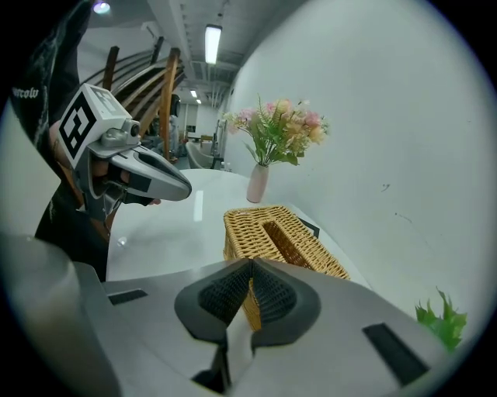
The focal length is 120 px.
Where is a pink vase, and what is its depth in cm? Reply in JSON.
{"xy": [259, 175], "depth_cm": 36.2}
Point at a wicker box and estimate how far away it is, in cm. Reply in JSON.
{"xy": [282, 239], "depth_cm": 18.3}
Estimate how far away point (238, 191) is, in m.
0.465
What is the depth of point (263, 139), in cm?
29.3
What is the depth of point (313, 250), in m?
0.158
